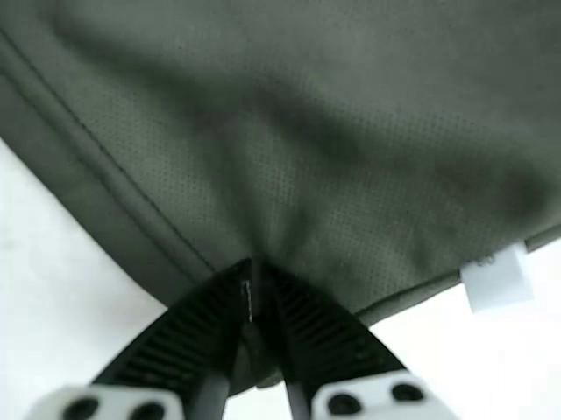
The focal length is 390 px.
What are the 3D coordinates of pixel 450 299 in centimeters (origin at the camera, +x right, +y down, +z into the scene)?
(5.3, 2.8, 12.3)

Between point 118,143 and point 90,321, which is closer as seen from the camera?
point 118,143

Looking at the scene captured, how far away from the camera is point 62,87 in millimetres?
111

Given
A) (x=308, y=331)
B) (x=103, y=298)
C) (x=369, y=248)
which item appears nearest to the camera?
(x=308, y=331)

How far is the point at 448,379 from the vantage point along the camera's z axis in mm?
132

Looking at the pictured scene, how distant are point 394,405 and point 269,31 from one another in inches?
3.55

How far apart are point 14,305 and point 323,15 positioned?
13.7cm

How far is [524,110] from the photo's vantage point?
0.340 feet

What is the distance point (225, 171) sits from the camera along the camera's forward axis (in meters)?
0.117

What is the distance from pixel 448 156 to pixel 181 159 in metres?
0.074

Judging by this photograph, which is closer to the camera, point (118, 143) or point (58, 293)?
point (118, 143)

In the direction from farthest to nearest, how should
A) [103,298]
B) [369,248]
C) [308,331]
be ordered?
[103,298]
[369,248]
[308,331]

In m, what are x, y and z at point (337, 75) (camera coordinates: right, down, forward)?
(0.015, -0.035, 0.104)

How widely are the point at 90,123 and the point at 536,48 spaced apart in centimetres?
12.1

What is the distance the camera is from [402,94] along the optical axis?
0.104 meters

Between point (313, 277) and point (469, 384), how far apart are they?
0.217ft

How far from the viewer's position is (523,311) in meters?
0.123

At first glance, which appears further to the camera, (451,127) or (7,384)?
(7,384)

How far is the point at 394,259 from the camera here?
114 mm

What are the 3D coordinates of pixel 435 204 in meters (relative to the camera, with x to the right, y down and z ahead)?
(0.043, -0.002, 0.111)

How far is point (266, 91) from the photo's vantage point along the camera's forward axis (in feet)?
0.352

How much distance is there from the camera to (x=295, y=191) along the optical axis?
115 millimetres

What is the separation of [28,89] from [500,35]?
0.419 ft
